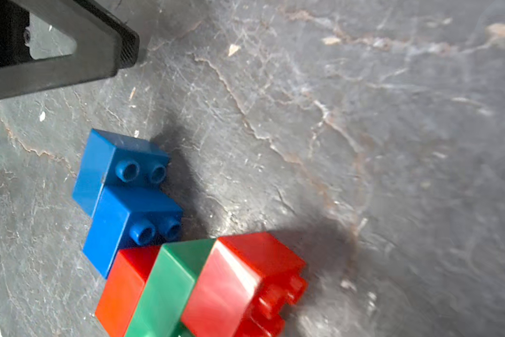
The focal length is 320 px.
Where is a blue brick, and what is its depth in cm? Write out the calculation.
Pixel: (121, 159)
Opposite edges: (79, 167), (155, 188)
Span in pixels = sqrt((155 - 79)^2 + (188 - 167)^2) = 79 px
Real span: about 3.4 cm
Distance from the camera = focal length * real span / span in pixels = 320 * 3.4 / 79 = 13.8 cm
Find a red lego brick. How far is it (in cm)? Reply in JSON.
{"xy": [249, 281], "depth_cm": 9.4}
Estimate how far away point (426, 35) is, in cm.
9.5
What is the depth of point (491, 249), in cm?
8.6
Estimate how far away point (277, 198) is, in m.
0.12
